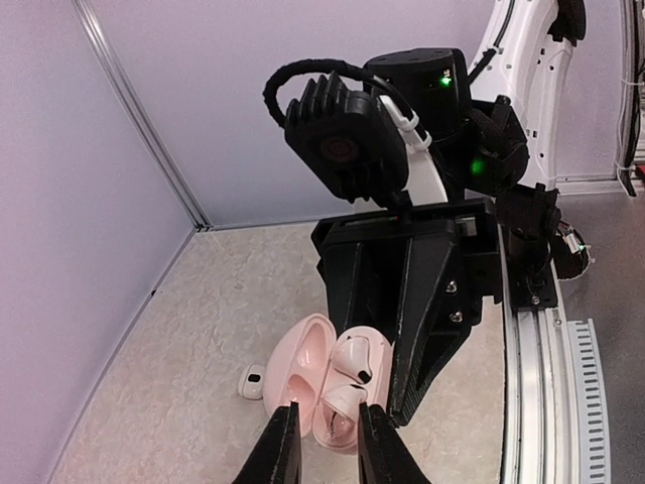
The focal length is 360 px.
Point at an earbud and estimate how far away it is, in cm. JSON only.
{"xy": [350, 357], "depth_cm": 12.6}
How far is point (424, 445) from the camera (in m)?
0.354
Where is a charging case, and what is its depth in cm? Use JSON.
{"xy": [300, 373], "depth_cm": 11.9}
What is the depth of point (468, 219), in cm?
16.3
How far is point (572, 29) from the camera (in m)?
0.283
